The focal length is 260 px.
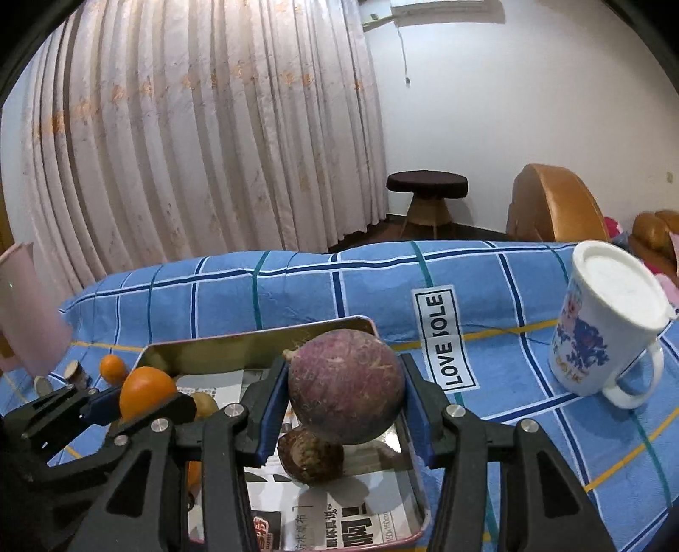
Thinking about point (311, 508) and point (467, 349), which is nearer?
point (311, 508)

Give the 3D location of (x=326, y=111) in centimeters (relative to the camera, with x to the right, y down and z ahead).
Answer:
(-10.5, -125.6, 149.2)

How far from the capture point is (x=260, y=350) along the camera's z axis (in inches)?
7.68

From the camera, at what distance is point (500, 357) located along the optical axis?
0.602ft

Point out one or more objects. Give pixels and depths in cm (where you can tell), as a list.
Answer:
- round purple fruit (344, 393): 8.2 cm
- tray (255, 343): 19.0 cm
- pink jug (24, 314)
- white printed mug (607, 336)

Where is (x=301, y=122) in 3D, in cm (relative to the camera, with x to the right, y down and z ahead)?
(-24.5, -101.5, 130.5)

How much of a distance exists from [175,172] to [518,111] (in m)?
2.333

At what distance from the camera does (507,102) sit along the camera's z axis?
1.317 m

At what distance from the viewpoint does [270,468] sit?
5.36 inches

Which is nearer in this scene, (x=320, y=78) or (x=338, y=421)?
(x=338, y=421)

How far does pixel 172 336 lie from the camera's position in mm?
238

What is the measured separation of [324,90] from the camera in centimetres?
140.0

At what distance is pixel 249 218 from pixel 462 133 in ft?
5.919

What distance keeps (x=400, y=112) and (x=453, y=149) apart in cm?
56.4

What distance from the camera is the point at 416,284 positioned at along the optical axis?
8.28 inches

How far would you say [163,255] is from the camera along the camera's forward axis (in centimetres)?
88.1

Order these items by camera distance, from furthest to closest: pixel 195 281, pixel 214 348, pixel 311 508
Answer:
pixel 195 281
pixel 214 348
pixel 311 508

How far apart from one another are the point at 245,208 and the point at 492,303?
1276 mm
